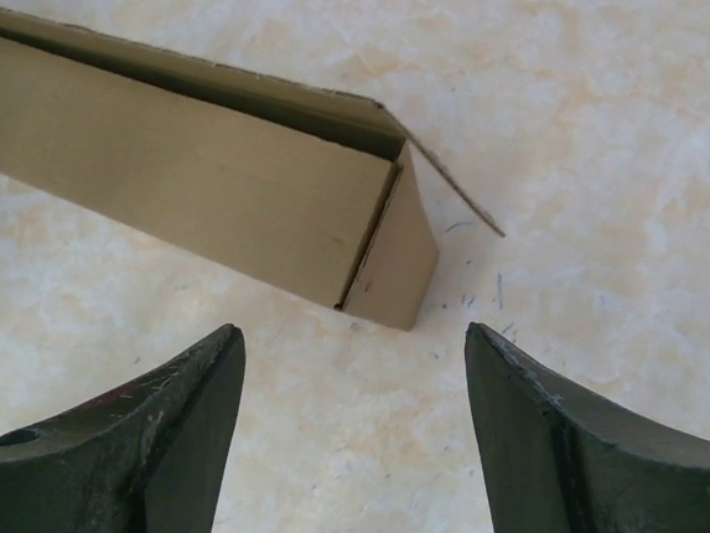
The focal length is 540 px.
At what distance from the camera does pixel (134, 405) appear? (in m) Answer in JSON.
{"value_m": 0.089}
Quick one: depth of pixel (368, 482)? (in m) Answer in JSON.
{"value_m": 0.355}
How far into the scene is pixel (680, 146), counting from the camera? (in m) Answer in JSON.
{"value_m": 0.362}
